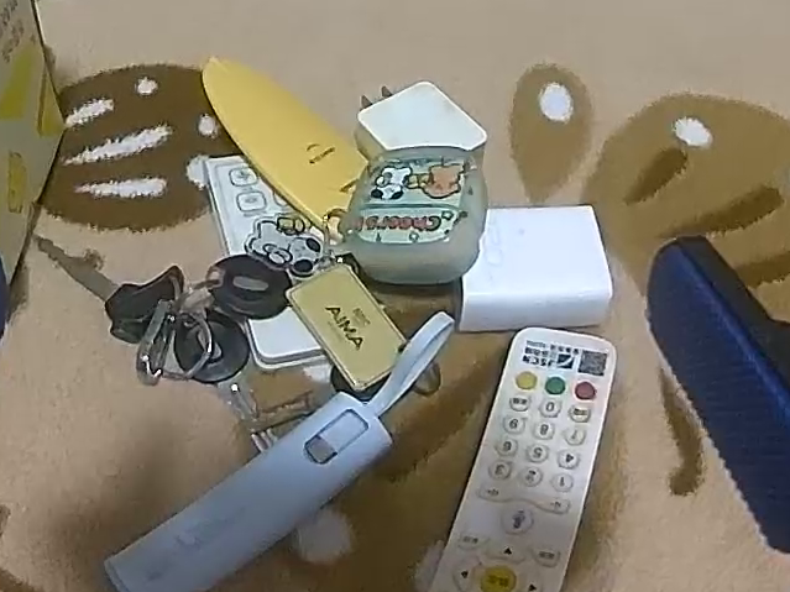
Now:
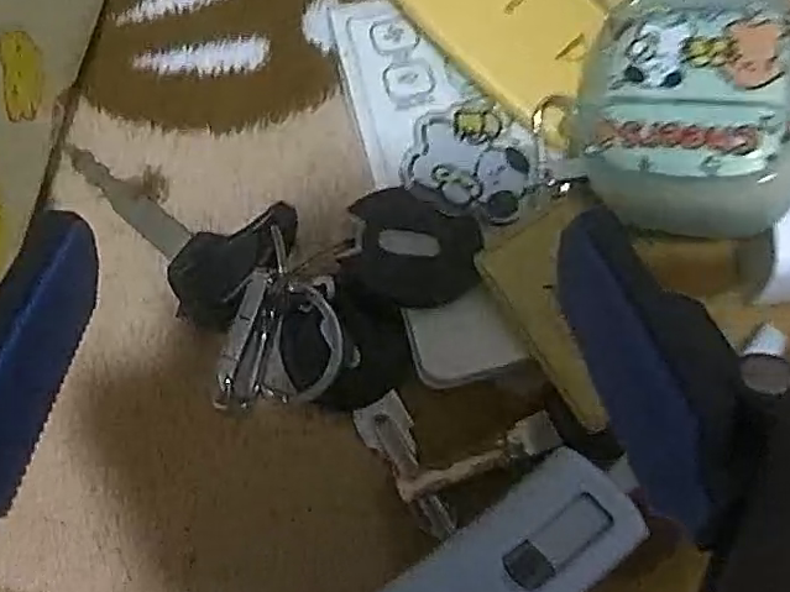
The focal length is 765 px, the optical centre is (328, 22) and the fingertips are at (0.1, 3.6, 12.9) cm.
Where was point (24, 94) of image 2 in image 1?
[17, 196]
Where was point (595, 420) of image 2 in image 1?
[361, 382]
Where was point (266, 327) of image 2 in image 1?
[165, 336]
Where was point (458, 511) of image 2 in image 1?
[279, 433]
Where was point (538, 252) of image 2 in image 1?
[323, 290]
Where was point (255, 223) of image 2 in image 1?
[158, 278]
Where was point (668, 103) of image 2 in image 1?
[393, 207]
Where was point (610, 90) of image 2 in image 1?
[363, 202]
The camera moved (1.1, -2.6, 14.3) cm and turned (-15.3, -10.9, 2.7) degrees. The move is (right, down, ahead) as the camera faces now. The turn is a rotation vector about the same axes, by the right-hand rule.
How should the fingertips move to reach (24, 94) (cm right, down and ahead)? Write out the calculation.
In image 1: (17, 196)
Lens distortion: too large to triangulate
Depth ≈ 19.4 cm
Right of the camera ≈ -8.2 cm
Down from the camera ≈ 1.9 cm
From the fingertips = (right, down, depth) - fingertips = (-8.2, 1.9, 19.4) - (0.1, 3.6, 12.9) = (-8.3, -1.7, 6.5) cm
Between the fingers? no
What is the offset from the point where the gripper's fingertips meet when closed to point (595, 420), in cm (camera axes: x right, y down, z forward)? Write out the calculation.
In image 1: (361, 382)
Lens distortion: large, but it has little effect on this depth
Corrected for the turn = (361, 382) rotated by (15.3, 10.9, -2.7) degrees = (513, 156)
Parallax in y = 156 - 420 = -264 px
Pixels from centre = 156 - 22 = 134 px
Depth = (focal length · move down - pixels from centre · move ahead) / parallax = (765 · (-2.6) - 134 · 14.3) / (-264) = (-1989 - 1916.2) / (-264) = -3905.2 / (-264) = 14.8 cm
Right of the camera ≈ 6.0 cm
Down from the camera ≈ 9.0 cm
From the fingertips = (right, down, depth) - fingertips = (6.0, 9.0, 14.8) - (0.1, 3.6, 12.9) = (5.9, 5.4, 1.9) cm
Between the fingers? no
